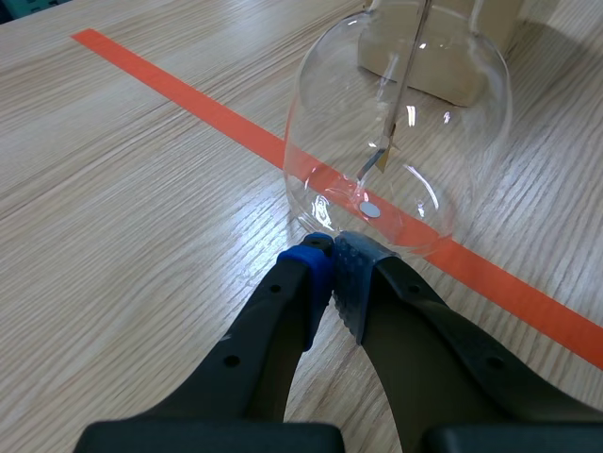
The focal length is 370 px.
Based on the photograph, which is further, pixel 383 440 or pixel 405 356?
pixel 383 440

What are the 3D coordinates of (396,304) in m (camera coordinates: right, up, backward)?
(0.022, -0.017, -0.089)

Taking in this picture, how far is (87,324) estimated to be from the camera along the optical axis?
0.533 feet

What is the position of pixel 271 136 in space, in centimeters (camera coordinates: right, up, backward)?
(-2.1, 6.3, -23.7)

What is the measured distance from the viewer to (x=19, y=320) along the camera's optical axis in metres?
0.163

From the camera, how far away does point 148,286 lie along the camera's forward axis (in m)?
0.174

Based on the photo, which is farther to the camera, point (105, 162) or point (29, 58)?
point (29, 58)

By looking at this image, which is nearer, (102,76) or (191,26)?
(102,76)

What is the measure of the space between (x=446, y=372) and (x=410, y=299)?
0.018 metres

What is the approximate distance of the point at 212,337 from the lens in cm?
16.0

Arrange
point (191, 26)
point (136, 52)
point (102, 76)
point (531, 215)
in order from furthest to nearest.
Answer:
point (191, 26), point (136, 52), point (102, 76), point (531, 215)

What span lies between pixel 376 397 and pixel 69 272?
0.153 metres

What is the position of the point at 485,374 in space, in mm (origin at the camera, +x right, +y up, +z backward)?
(31, -24, -63)

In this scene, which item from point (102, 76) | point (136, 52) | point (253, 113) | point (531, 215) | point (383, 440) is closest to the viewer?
point (383, 440)

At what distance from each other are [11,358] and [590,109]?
1.221 feet

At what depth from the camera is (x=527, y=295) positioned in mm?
174

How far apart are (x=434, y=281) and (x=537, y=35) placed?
285 mm

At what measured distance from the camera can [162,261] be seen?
18.2cm

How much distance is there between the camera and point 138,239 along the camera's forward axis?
18.9 centimetres

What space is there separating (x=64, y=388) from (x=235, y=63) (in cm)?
24.2

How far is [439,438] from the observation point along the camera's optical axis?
0.045 meters

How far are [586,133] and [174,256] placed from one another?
27.2 cm

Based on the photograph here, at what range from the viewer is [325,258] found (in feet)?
0.375
